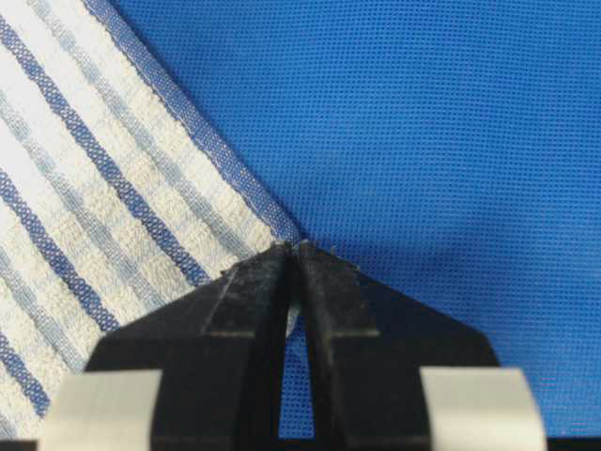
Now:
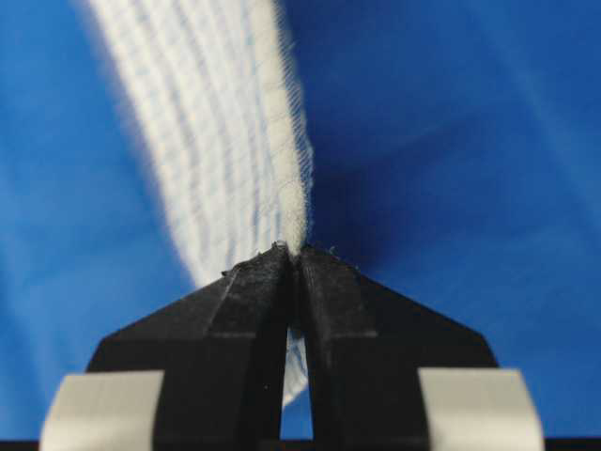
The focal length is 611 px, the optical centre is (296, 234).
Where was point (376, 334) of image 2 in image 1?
on the gripper
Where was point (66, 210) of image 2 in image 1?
out of view
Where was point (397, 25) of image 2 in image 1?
out of view
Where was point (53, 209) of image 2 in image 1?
out of view
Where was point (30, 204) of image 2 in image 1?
out of view
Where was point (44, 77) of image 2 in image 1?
out of view
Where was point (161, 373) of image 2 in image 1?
on the gripper
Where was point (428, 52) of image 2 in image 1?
out of view
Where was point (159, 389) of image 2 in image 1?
on the gripper
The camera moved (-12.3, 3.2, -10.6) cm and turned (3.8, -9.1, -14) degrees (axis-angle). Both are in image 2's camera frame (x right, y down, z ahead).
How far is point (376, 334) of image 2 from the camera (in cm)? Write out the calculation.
Same point in image 1: it moves with the camera, so can't triangulate
Depth ≈ 8.8 cm
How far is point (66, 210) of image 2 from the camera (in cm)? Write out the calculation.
Same point in image 1: out of view, so can't triangulate
Depth ≈ 31.5 cm
